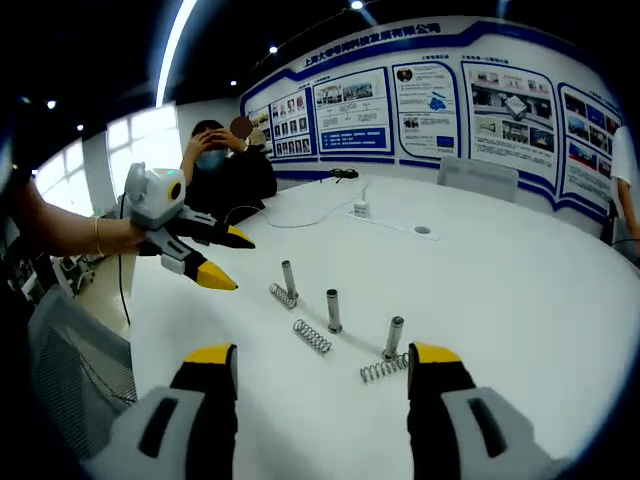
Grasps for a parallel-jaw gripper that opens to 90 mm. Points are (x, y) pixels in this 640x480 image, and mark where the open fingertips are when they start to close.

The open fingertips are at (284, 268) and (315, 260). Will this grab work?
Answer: No

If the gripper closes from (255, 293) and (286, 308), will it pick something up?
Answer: No

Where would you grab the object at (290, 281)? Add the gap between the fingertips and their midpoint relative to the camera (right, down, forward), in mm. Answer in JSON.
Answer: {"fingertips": [[276, 275], [308, 285]], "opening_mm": 56, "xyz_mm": [-44, 45, 287]}

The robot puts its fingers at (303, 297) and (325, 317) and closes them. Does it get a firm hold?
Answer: No

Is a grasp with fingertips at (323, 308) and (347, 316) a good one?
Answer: Yes

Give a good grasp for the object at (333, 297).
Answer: [[327, 323], [340, 304]]

